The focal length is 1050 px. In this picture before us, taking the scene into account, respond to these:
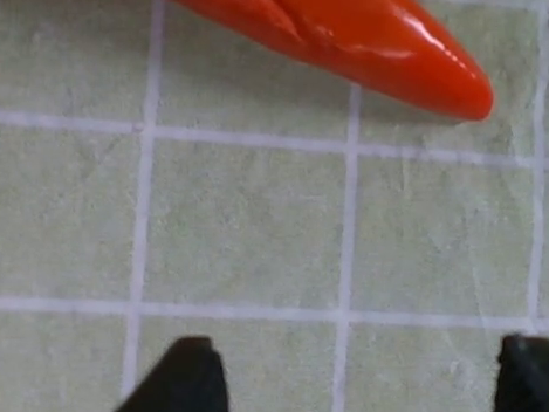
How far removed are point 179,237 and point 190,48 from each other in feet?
0.140

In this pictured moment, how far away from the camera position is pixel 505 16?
25.7cm

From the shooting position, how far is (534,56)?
25.8 centimetres

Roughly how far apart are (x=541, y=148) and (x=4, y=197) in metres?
0.127

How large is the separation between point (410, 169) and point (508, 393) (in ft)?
0.480

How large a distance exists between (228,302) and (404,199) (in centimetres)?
4.8

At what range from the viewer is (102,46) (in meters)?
0.236

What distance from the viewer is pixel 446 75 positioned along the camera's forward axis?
23.7 cm

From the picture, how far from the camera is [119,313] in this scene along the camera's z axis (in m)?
0.235

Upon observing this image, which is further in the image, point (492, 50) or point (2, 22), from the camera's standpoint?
point (492, 50)

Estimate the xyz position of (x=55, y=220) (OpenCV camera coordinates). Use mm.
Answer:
(-47, 3, 233)

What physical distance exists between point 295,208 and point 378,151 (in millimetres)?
24

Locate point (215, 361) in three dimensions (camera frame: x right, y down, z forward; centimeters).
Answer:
(-0.6, 1.6, 10.9)

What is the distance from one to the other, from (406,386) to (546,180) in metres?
0.061

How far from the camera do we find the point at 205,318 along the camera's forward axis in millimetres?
239

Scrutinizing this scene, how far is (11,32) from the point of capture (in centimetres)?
23.2

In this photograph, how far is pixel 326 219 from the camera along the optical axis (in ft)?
0.804

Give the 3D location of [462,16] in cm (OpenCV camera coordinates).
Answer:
(4.6, -4.6, 25.4)

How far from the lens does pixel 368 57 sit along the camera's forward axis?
23.0 centimetres
